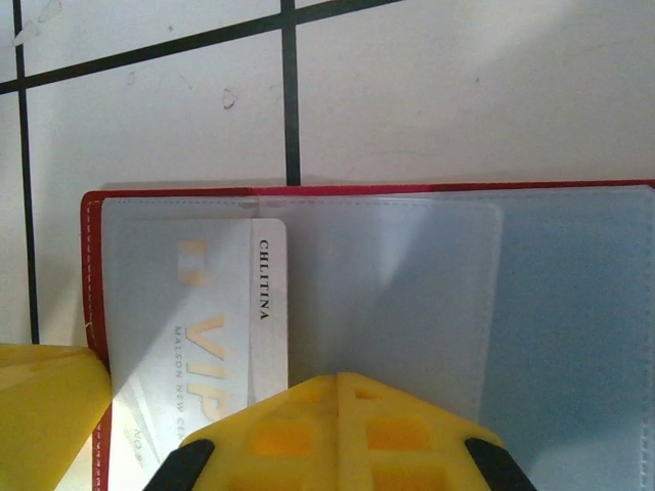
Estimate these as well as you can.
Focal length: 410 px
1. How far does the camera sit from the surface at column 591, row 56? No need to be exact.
About 8 centimeters.
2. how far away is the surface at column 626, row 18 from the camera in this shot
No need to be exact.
About 8 centimeters.
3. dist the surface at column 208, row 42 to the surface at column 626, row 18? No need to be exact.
About 10 centimeters.
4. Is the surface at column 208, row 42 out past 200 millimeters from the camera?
Nope.
